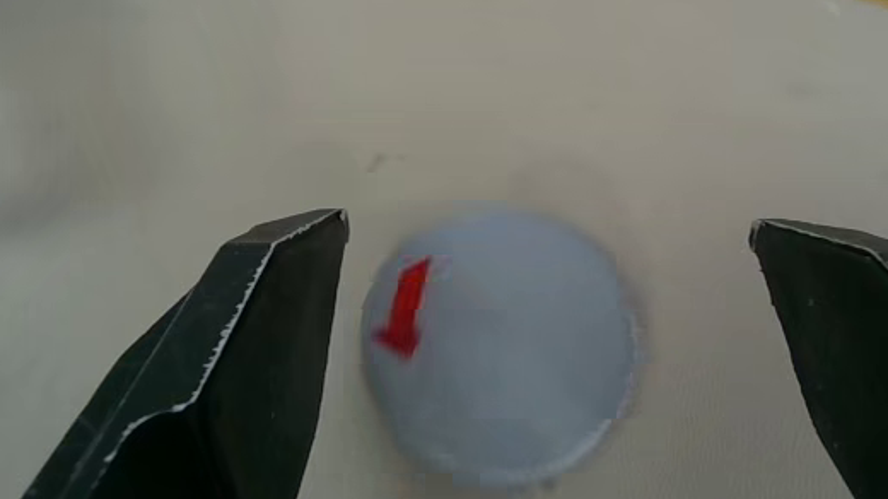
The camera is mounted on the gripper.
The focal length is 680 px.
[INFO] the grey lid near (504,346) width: 51 millimeters
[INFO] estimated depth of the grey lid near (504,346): 125 millimeters
